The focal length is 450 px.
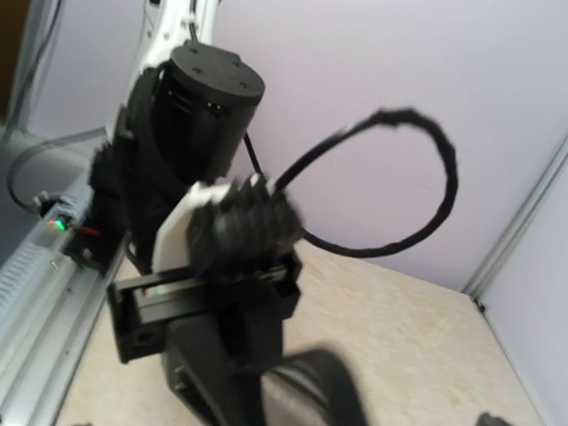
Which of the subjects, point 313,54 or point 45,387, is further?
point 313,54

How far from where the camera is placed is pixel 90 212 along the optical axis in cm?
61.9

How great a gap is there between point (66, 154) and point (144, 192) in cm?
60.6

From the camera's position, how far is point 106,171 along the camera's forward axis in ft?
1.81

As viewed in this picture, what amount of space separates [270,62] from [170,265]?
0.61 meters

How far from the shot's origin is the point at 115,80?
2.463 feet

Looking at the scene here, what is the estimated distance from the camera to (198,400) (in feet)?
0.71

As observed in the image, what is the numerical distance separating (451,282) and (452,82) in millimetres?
463

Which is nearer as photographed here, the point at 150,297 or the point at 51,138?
the point at 150,297

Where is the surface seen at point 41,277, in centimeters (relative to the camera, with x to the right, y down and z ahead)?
(-28.7, 7.7, 50.4)

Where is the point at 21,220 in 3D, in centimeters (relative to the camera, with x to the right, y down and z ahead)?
(-35.6, 1.0, 57.5)

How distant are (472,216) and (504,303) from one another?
201 mm

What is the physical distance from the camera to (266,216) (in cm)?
15.1

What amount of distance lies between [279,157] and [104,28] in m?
0.39

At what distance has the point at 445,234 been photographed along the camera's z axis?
3.075 feet

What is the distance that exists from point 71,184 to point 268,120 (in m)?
0.36

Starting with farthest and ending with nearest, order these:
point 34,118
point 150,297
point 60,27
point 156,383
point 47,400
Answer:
point 34,118 → point 60,27 → point 156,383 → point 47,400 → point 150,297

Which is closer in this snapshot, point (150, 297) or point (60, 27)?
point (150, 297)

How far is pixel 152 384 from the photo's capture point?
449 millimetres

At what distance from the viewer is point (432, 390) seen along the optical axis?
2.047ft

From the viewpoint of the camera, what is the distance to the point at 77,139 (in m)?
0.79

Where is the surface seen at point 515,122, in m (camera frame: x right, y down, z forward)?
(0.464, -0.178, 0.823)

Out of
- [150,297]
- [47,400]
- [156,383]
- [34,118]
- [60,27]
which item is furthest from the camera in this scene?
[34,118]
